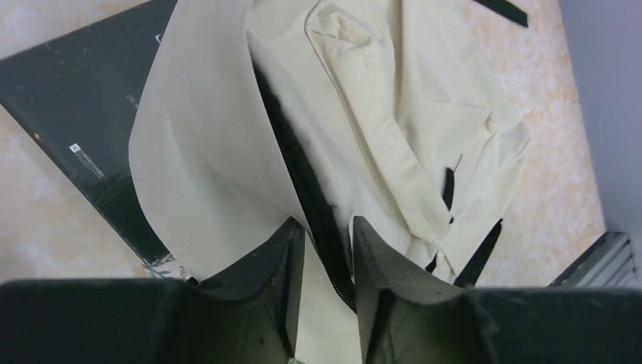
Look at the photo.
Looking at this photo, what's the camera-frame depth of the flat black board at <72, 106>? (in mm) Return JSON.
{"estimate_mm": 201}

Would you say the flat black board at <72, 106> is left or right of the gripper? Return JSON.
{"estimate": "left"}

